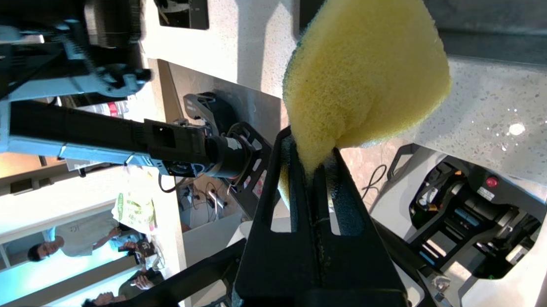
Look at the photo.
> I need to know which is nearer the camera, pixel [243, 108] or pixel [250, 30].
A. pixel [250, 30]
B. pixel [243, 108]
A
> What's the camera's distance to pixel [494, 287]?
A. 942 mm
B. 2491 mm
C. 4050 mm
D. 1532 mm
A
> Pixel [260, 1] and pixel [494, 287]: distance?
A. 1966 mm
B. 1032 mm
B
